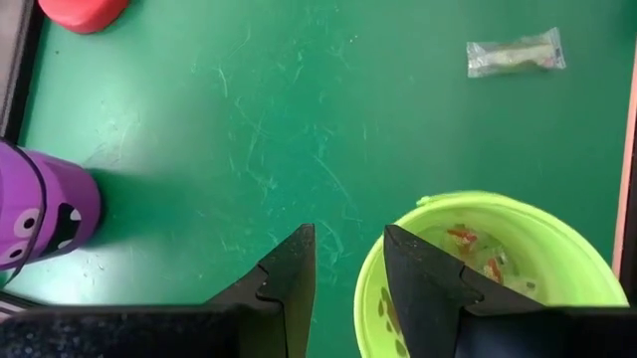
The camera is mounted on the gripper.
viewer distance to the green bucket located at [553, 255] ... 205 mm
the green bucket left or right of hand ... Right
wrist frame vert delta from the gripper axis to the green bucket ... Down 59 mm
